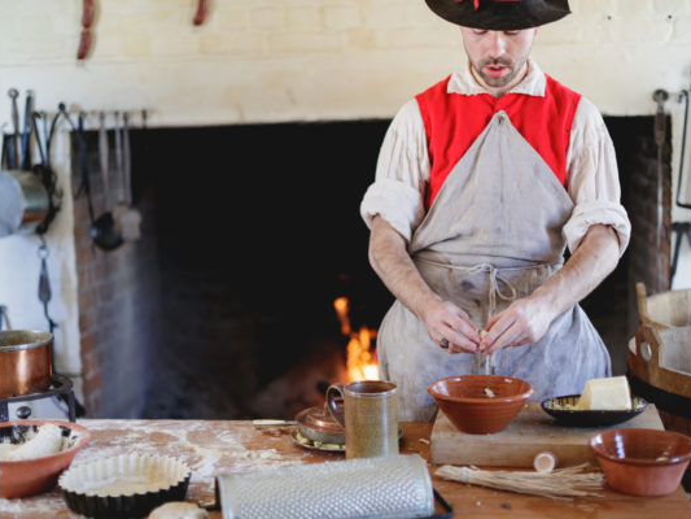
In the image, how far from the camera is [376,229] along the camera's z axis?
8.40 ft

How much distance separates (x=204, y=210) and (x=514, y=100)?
260cm

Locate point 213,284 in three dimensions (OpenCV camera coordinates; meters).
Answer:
(-0.72, 0.14, 4.87)

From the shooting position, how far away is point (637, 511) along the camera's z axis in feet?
5.21

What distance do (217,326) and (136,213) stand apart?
99 cm

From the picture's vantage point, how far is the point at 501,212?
2.50 metres

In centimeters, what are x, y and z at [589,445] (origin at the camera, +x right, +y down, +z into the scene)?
(48, 36, 172)

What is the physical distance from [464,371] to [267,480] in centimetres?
109

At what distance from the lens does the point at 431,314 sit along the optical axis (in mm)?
2262

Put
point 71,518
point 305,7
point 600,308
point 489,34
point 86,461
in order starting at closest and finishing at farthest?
point 71,518 < point 86,461 < point 489,34 < point 305,7 < point 600,308

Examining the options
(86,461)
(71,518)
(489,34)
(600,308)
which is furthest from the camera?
(600,308)

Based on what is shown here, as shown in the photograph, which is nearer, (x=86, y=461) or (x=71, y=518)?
(x=71, y=518)

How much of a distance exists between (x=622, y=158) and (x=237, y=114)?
6.32ft

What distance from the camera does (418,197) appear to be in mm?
2589

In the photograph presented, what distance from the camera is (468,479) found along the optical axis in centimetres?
174

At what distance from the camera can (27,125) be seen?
3956 millimetres

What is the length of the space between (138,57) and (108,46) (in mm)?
143

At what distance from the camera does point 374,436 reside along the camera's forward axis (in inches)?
68.5

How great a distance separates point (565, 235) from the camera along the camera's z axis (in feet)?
8.05

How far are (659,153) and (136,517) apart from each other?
2.77 m

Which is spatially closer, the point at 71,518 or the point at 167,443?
the point at 71,518

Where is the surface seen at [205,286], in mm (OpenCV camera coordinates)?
(-767, 146, 4877)

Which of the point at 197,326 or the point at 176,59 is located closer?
the point at 176,59
